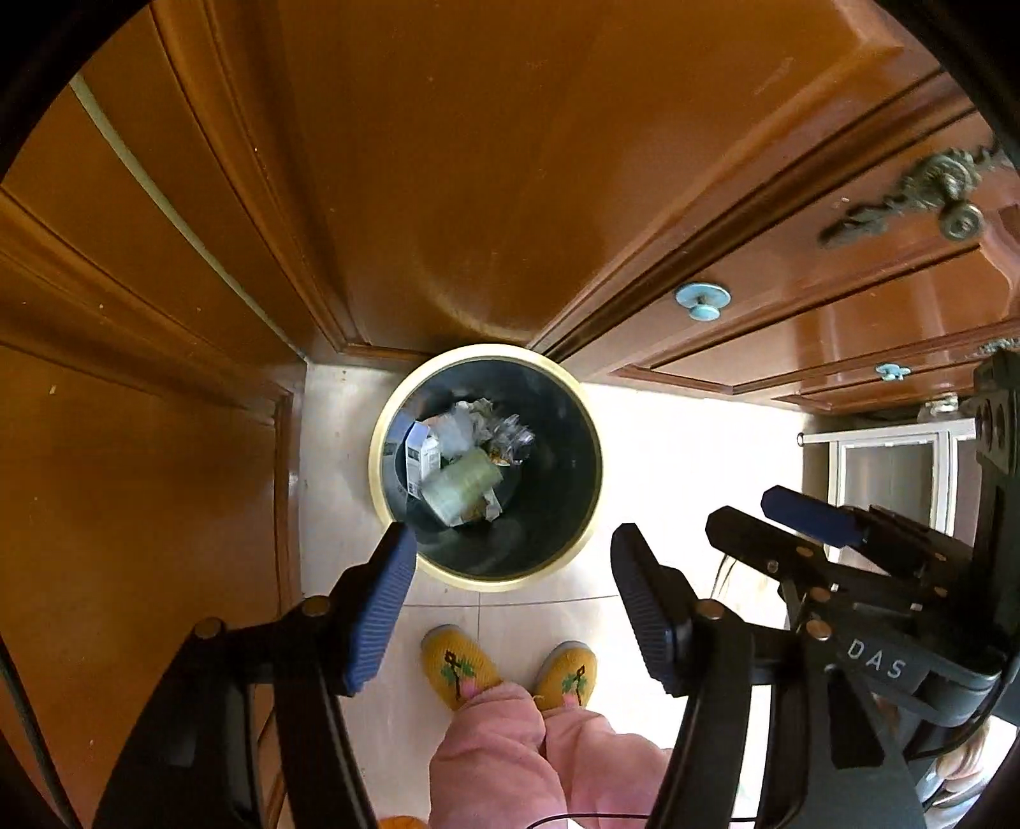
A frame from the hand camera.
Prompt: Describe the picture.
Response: A top-down view shows black gripper jaws above a dark round bin holding some trash, with brown wooden cabinets around it and a person in pink pants and yellow slippers standing on a pale tiled floor.

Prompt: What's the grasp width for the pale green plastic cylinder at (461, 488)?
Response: Around 6cm.

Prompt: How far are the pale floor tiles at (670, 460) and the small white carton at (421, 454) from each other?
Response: Around 44cm.

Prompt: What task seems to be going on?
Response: An item seems to be getting thrown into a trash bin using a gripper.

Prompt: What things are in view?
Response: Round bin with trash, wooden cabinets, grippers, yellow slippers, pink pants, tiled floor

